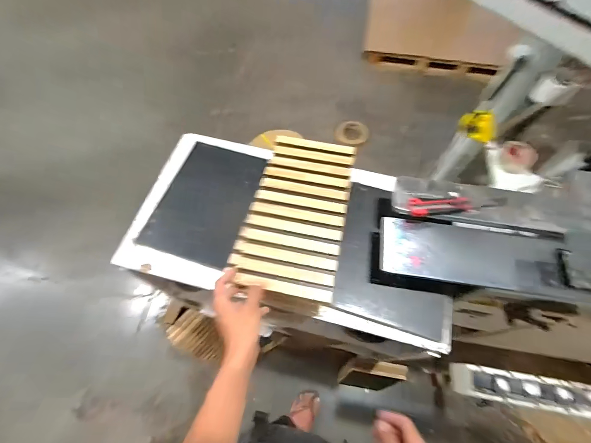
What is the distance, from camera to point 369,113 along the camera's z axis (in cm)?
237.2

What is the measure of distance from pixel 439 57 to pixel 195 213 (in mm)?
2077

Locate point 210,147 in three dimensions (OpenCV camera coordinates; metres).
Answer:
(-0.241, -0.211, 0.835)

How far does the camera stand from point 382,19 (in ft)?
7.019

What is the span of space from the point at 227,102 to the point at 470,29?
1.746 metres

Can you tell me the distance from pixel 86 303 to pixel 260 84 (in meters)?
1.978

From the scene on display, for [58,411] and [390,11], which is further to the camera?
[390,11]

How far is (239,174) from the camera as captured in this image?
0.807 meters

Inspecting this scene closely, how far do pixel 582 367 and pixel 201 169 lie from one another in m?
1.535

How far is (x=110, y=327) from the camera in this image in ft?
4.833

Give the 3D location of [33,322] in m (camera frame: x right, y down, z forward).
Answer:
(-1.196, 0.464, 1.340)

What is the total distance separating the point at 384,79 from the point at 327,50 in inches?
20.10

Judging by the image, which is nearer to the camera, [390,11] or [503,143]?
[503,143]

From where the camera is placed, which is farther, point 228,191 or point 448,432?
point 448,432

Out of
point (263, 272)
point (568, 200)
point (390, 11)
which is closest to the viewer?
point (263, 272)

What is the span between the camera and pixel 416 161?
2.203 meters

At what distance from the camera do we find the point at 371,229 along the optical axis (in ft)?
2.429

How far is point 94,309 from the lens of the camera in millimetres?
1442

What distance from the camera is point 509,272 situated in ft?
2.201

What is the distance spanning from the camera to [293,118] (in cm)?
251.3

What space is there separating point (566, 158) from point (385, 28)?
1571mm

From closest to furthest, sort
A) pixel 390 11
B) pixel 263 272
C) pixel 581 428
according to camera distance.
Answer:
pixel 263 272 → pixel 581 428 → pixel 390 11

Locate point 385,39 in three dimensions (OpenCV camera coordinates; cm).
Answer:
(66.7, -135.7, 218.7)
